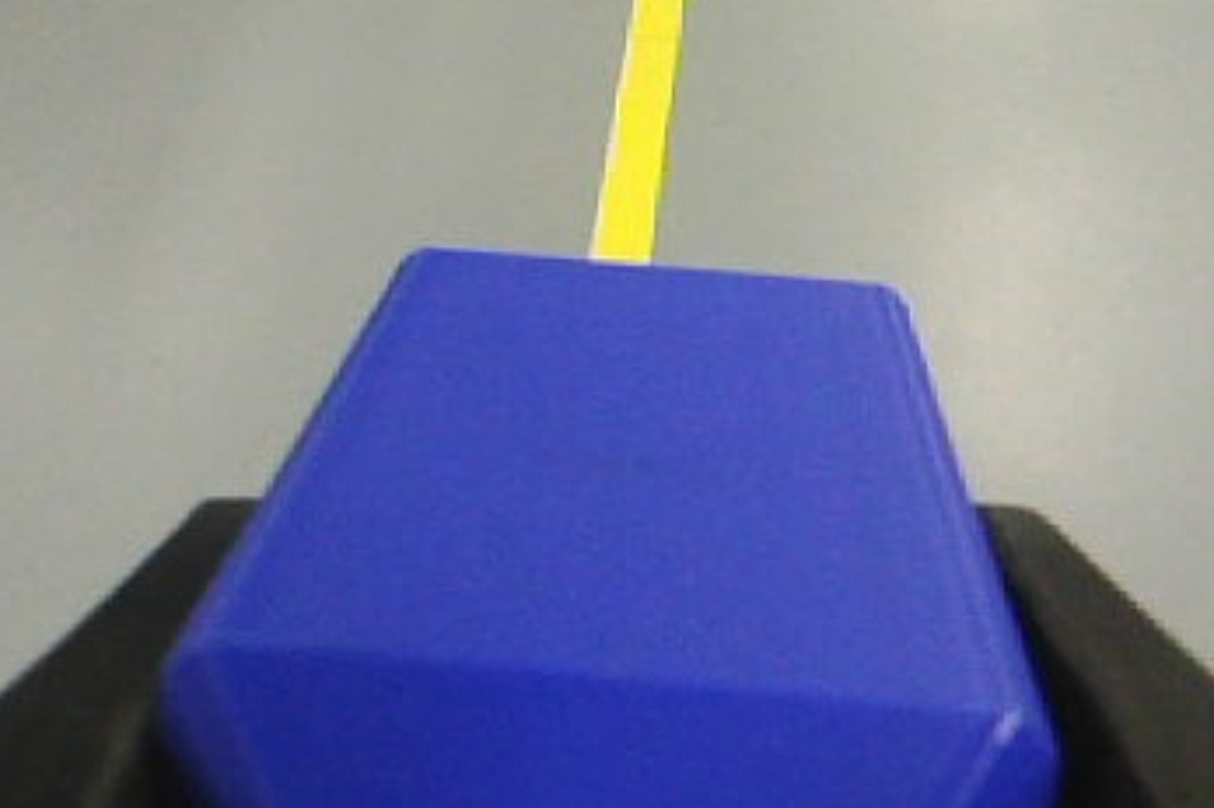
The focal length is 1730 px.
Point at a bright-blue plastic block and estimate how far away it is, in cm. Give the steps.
Position in the image: (607, 568)
Endpoints: (166, 671), (1033, 671)
Apparent size = 1033 - 166 = 867 px
Physical size: about 4.6 cm
Depth = focal length * physical size / apparent size = 1730 * 4.6 / 867 = 9.2 cm
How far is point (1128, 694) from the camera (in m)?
0.093
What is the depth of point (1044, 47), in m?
1.859
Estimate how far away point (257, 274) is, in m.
1.552
